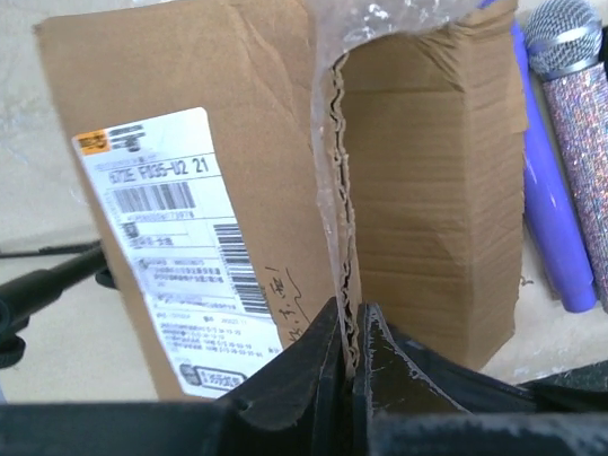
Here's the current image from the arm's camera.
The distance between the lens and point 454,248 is 29 centimetres.
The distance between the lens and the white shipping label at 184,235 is 20 centimetres.
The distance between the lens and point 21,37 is 36 centimetres.
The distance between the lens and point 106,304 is 39 centimetres.
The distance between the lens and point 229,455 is 4 centimetres.
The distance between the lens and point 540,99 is 32 centimetres.
